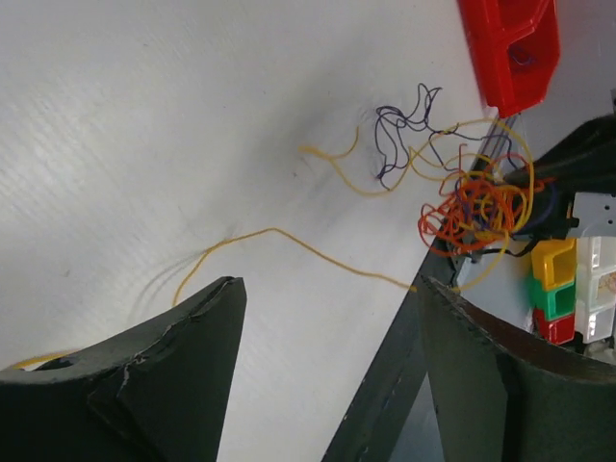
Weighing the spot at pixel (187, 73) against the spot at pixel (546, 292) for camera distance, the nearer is the spot at pixel (187, 73).
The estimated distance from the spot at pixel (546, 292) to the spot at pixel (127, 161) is 99.1 centimetres.
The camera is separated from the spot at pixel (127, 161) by 25.8 centimetres.
